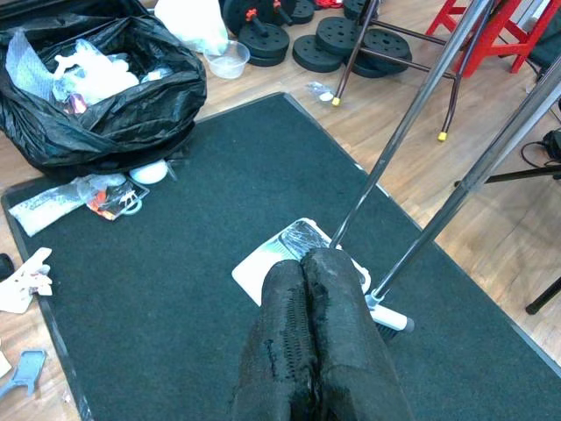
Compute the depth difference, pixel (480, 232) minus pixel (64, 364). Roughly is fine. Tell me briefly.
37 centimetres behind.
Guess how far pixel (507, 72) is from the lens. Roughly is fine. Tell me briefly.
Depth: 160 centimetres.
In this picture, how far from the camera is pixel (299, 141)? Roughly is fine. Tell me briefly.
114 centimetres or so.
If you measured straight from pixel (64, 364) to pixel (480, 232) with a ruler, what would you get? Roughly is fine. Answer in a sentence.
It comes to 111 centimetres.
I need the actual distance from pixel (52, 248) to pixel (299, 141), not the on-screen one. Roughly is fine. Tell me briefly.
About 73 centimetres, straight-line.
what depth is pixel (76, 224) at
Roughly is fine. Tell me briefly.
Somewhere near 86 centimetres.
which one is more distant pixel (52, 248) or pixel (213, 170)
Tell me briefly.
Pixel (213, 170), I'd say.
